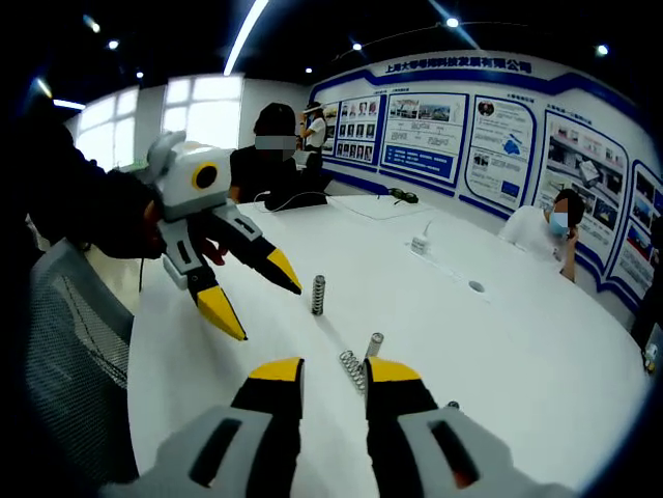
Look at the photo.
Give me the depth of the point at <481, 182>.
Roughly 1.69 meters.
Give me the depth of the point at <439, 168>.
Roughly 2.06 meters.
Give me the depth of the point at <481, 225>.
Roughly 1.82 meters.
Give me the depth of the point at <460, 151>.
Roughly 1.78 meters.
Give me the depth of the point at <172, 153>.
Roughly 0.13 meters.
